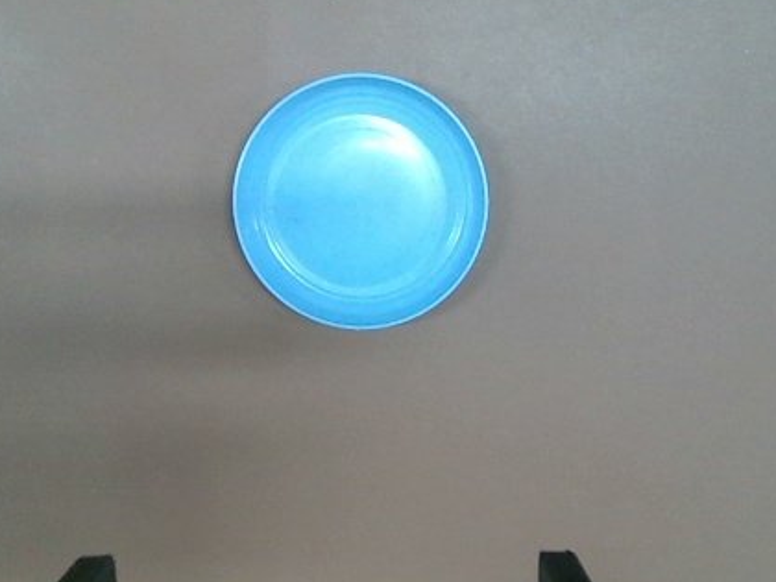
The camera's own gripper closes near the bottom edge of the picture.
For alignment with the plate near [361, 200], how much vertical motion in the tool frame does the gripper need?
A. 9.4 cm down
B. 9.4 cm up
B
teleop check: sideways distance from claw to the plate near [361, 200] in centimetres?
0.3 cm to the right
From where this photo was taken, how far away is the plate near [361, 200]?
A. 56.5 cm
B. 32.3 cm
A
